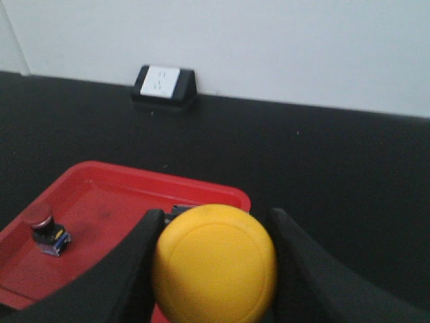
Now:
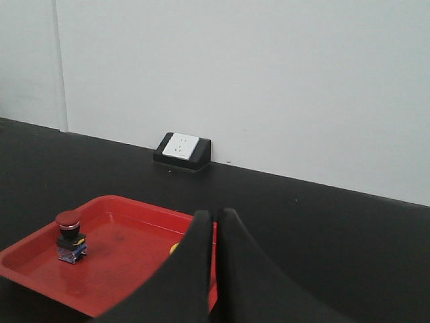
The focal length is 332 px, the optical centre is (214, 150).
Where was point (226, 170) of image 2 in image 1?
[216, 104]
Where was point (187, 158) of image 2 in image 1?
[170, 96]
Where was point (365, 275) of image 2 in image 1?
[380, 223]
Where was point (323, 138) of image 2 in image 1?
[325, 55]
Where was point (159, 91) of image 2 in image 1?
[123, 15]
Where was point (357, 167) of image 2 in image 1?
[365, 85]
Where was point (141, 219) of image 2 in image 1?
[127, 186]
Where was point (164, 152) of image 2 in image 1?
[142, 91]
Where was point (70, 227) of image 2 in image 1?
[42, 224]
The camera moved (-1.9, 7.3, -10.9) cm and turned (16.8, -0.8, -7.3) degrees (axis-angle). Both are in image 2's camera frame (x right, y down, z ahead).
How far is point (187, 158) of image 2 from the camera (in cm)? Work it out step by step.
Same point in image 1: (170, 96)
Lens distortion: small
With the camera's turn undone = (170, 96) rotated by (-16.8, 0.8, 7.3) degrees = (176, 189)
Disparity in y = 189 - 158 = 31 px
Pixels from centre = 189 - 150 = 39 px
Depth = (focal length * move down - pixels from centre * move ahead) / disparity = (332 * 7.3 - 39 * (-10.9)) / 31 = (2423.6 - (-425.1)) / 31 = 2848.7 / 31 = 91.9 cm
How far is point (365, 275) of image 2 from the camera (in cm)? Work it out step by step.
Same point in image 1: (380, 223)
Lens distortion: small
With the camera's turn undone = (380, 223) rotated by (-16.8, 0.8, 7.3) degrees = (389, 362)
Disparity in y = 362 - 275 = 87 px
Pixels from centre = 362 - 150 = 212 px
Depth = (focal length * move down - pixels from centre * move ahead) / disparity = (332 * 7.3 - 212 * (-10.9)) / 87 = (2423.6 - (-2310.8)) / 87 = 4734.4 / 87 = 54.4 cm
